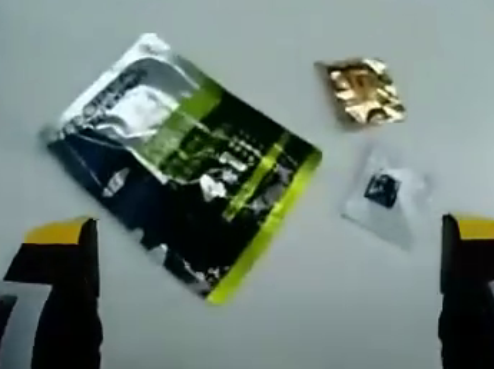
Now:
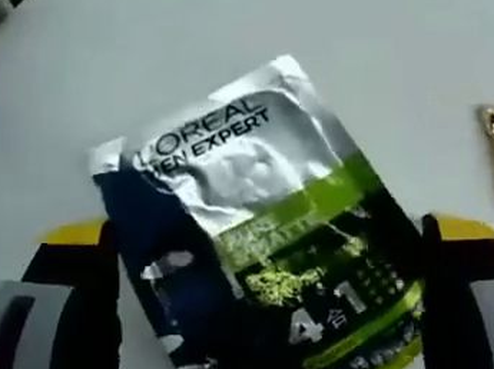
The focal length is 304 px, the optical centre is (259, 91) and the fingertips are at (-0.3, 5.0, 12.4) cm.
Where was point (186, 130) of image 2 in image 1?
[99, 97]
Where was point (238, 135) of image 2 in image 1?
[131, 88]
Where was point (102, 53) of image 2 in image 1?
[41, 55]
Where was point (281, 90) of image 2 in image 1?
[151, 56]
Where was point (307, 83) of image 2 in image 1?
[165, 46]
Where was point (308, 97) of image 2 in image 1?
[169, 55]
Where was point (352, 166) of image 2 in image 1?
[206, 86]
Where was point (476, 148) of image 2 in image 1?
[317, 90]
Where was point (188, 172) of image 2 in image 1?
[108, 121]
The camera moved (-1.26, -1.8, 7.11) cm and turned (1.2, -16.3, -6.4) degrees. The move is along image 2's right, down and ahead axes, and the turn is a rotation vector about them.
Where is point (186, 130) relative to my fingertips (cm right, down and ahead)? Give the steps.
Match in image 1: (99, 97)
Lens distortion: large, but it mostly cancels out here
Without the rotation = (99, 97) rotated by (-1.2, 16.3, 6.4) degrees = (197, 91)
Parallax in y = 91 - 130 = -39 px
Pixels from centre = 91 - 91 = 0 px
Depth = (focal length * move down - pixels from centre * move ahead) / parallax = (304 * (-1.8) - 0 * 7.11) / (-39) = (-547.2 - 0) / (-39) = -547.2 / (-39) = 14.0 cm
Right of the camera = (x - centre x) * depth / focal length = (186 - 259) * 14.0 / 304 = -3.4 cm
Down from the camera = (y - centre y) * depth / focal length = (130 - 91) * 14.0 / 304 = 1.8 cm
From the fingertips = (right, down, depth) - fingertips = (-3.4, 1.8, 14.0) - (-0.3, 5.0, 12.4) = (-3.1, -3.2, 1.6) cm
Is that point where the fingertips would close? no
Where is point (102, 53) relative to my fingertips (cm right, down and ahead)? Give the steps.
Match in image 1: (41, 55)
Lens distortion: too large to triangulate
Estimated depth ~ 17.6 cm
Right of the camera ~ -10.2 cm
Down from the camera ~ -2.4 cm
From the fingertips = (right, down, depth) - fingertips = (-10.2, -2.4, 17.6) - (-0.3, 5.0, 12.4) = (-9.9, -7.4, 5.2) cm
Is that point where the fingertips would close? no
